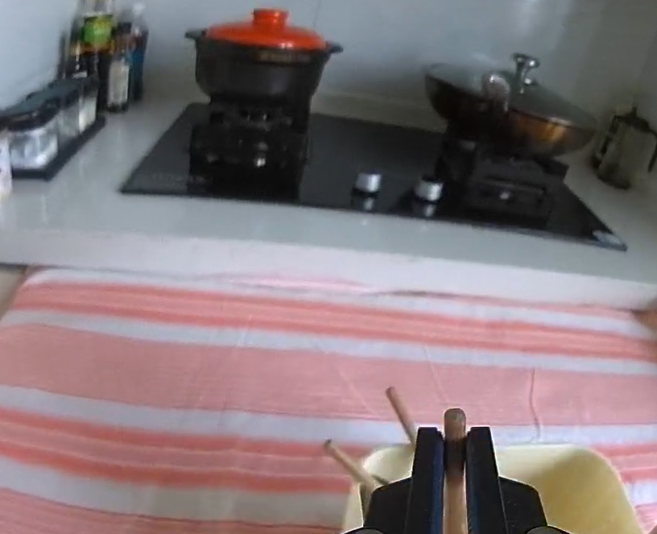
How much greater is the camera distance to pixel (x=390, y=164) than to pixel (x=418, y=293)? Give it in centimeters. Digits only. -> 20.6
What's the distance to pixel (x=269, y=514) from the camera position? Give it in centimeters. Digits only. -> 33.5
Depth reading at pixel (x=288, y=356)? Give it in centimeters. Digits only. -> 48.4
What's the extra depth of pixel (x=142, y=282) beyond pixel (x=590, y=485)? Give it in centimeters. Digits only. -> 29.4
